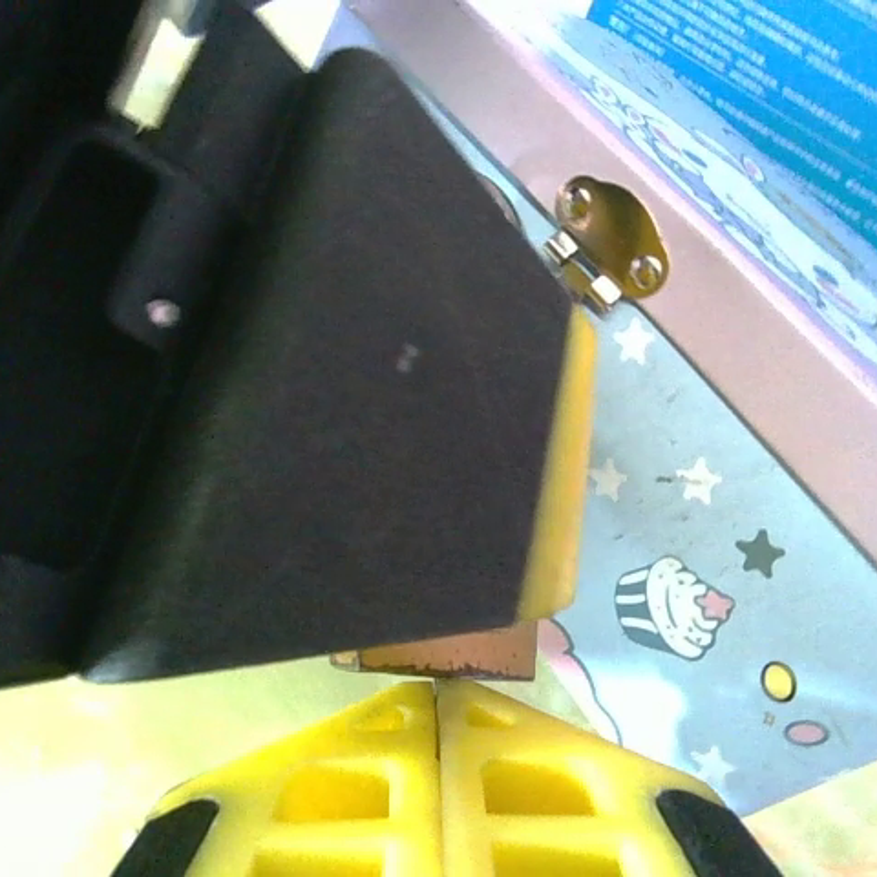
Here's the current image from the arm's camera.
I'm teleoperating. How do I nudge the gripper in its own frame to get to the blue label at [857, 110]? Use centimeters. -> The gripper should go 13.3 centimeters to the right, 7.3 centimeters up and 17.2 centimeters forward.
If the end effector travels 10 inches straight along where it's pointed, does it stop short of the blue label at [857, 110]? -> No.
